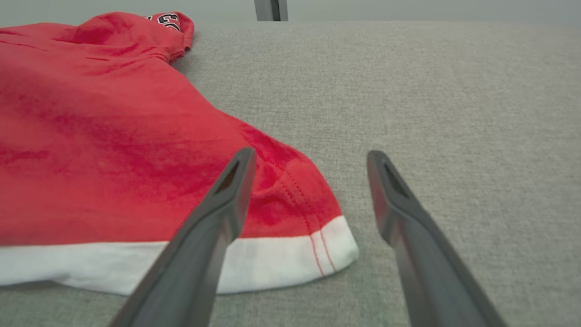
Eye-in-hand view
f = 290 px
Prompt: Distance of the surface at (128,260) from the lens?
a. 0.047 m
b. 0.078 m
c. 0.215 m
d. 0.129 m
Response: d.

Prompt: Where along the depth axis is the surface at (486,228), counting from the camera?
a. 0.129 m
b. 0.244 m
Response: a.

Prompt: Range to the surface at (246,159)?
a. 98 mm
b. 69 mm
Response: a.

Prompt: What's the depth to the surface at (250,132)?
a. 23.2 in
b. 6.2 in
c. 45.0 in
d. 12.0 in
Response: b.

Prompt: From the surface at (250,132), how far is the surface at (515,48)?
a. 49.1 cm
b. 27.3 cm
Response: b.

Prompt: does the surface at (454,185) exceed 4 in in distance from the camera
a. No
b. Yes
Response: b.

